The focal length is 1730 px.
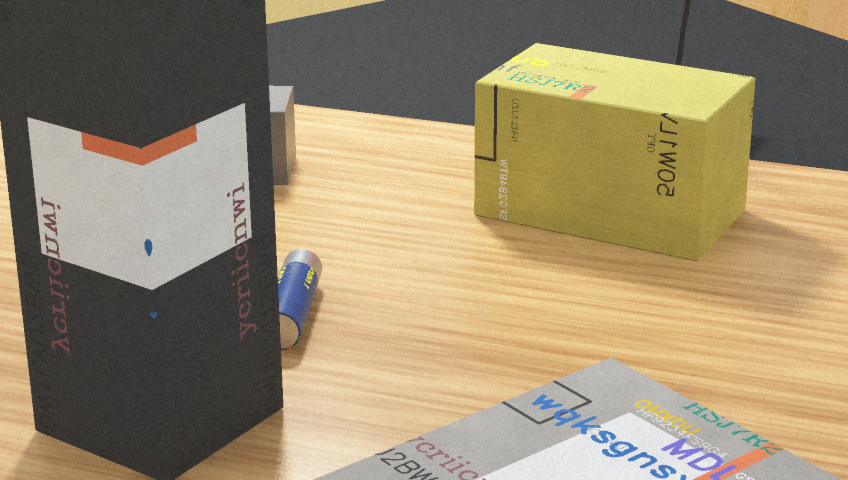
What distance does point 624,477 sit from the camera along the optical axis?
0.61 metres

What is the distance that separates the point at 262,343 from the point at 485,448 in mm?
103

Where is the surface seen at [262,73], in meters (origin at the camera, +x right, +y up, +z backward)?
(-0.059, 0.061, -0.636)

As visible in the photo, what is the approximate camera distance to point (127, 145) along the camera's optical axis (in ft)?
1.95

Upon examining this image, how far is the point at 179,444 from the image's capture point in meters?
0.65

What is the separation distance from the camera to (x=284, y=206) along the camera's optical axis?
0.89m

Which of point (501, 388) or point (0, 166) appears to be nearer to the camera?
point (501, 388)

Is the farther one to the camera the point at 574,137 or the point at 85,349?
the point at 574,137

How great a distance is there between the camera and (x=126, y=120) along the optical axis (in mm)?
590

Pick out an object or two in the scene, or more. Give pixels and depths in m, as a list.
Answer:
- battery (296, 293): 0.755 m

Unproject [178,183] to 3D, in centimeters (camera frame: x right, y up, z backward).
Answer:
(-8.7, 2.0, -61.1)

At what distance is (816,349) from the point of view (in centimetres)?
74.1

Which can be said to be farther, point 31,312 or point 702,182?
point 702,182

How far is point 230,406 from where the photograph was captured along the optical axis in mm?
667

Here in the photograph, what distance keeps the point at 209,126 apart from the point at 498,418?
153 millimetres

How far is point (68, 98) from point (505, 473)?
20.2cm

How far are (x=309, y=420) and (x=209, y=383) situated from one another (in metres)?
0.05

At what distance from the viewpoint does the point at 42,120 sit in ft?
2.02
